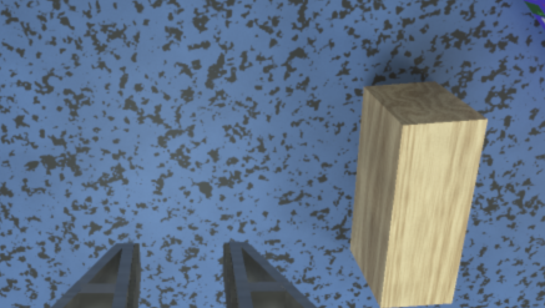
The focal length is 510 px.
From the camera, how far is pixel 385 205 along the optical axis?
272 mm

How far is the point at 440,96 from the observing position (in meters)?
0.27

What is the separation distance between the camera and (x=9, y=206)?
0.905ft

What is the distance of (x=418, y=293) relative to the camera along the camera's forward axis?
29.5cm

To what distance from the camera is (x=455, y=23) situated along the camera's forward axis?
276 mm

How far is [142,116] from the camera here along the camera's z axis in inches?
10.46

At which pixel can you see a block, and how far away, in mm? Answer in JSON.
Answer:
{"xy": [414, 191], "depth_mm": 262}
